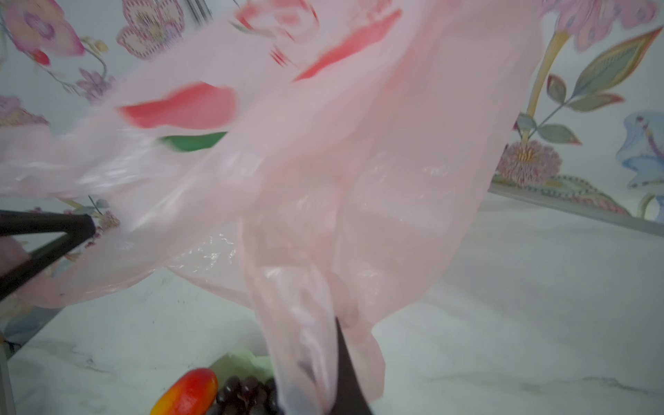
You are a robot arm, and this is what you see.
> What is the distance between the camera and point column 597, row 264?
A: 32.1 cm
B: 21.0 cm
A
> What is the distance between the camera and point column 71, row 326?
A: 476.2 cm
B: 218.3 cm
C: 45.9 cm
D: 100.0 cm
C
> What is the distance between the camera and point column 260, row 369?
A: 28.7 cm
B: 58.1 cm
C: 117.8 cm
A
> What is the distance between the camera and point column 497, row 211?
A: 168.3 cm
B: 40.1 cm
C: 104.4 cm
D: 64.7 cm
B
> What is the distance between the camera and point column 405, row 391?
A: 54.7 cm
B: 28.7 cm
B
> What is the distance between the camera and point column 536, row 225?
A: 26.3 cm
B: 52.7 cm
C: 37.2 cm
C
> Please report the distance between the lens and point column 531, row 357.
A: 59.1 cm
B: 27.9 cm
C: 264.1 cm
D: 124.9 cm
B
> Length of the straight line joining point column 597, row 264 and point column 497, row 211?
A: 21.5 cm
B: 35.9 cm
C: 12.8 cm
C
